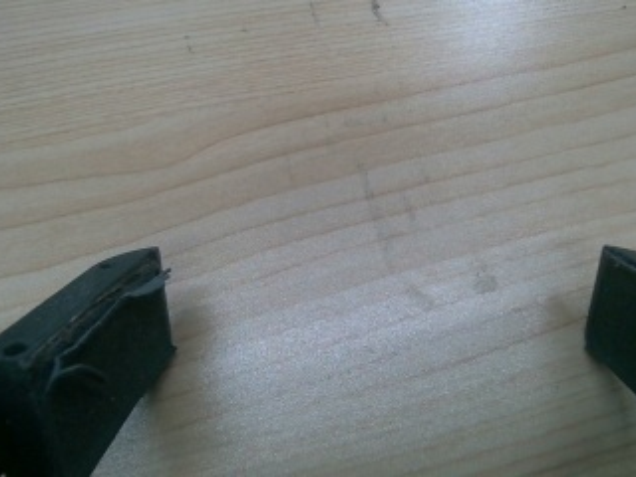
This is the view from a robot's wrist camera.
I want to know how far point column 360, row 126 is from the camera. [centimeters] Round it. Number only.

13

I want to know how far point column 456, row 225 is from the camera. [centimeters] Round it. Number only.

11

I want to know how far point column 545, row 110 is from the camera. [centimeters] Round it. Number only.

13

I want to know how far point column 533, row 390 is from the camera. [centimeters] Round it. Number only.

9

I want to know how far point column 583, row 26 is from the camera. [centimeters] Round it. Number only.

14

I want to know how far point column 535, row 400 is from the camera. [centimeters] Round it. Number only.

9

